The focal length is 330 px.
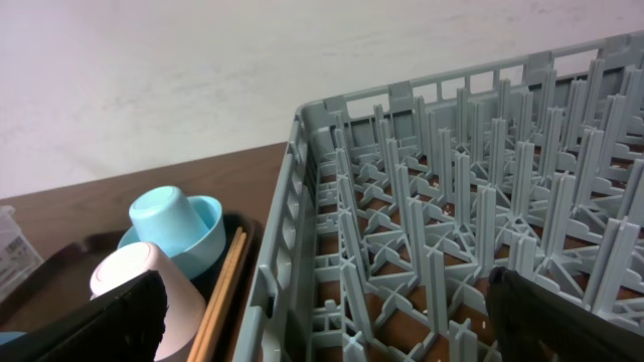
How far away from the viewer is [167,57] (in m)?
0.556

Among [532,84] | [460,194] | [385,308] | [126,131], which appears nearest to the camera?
[385,308]

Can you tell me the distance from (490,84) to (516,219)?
0.245m

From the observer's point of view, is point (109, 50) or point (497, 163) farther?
point (109, 50)

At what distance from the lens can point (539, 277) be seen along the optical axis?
0.804 feet

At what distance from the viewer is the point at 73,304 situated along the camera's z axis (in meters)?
0.371

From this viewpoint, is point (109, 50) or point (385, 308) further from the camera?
point (109, 50)

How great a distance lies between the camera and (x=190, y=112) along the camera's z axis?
0.604 metres

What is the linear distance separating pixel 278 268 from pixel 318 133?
0.281 m

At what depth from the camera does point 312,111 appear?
1.537 feet

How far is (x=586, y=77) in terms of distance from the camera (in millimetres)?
402

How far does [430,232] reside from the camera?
327 mm

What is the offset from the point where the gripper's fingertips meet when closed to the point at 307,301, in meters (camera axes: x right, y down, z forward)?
(-0.009, 0.066, 0.175)

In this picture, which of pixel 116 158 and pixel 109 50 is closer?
pixel 109 50

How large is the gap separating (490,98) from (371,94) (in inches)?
5.94

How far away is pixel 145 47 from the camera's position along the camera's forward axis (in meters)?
0.550

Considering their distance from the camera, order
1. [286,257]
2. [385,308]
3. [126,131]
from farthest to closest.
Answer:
[126,131]
[385,308]
[286,257]

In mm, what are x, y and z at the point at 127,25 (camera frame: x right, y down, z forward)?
(-317, -254, 534)

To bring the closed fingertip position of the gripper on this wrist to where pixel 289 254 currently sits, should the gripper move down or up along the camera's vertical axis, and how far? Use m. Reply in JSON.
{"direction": "down", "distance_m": 0.022}

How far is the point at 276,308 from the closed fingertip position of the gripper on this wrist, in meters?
0.117

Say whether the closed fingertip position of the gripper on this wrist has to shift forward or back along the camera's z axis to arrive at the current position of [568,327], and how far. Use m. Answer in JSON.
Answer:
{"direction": "back", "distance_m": 0.033}

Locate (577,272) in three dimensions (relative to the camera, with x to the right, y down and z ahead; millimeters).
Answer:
(202, 72, 252)

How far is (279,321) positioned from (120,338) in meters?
0.133

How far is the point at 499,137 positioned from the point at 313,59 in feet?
1.077

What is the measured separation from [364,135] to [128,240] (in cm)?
33.2

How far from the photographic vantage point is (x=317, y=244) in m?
0.348

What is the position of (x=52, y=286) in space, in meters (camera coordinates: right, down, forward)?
(-0.336, 0.134, 0.408)
